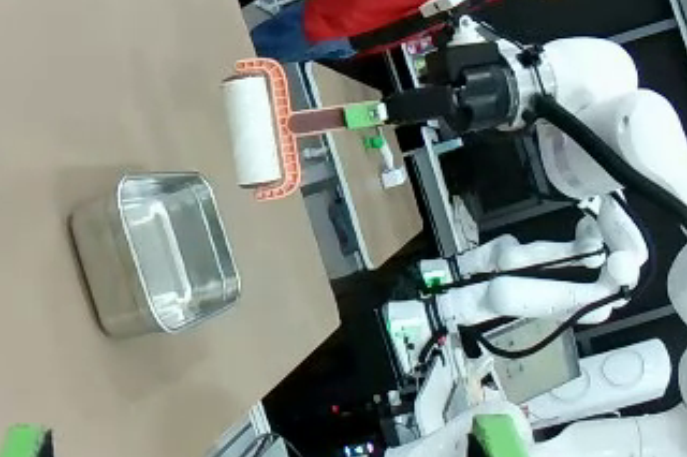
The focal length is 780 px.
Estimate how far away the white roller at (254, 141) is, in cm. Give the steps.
Real size: about 10.2 cm
Endpoints: (244, 77), (262, 185)
Size in pixels = sqrt((262 - 244)^2 + (185 - 77)^2) = 109 px
Distance = focal length * real size / size in pixels = 780 * 10.2 / 109 = 73.0 cm
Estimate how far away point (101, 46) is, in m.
0.729
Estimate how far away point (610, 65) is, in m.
0.747
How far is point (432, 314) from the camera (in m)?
2.139
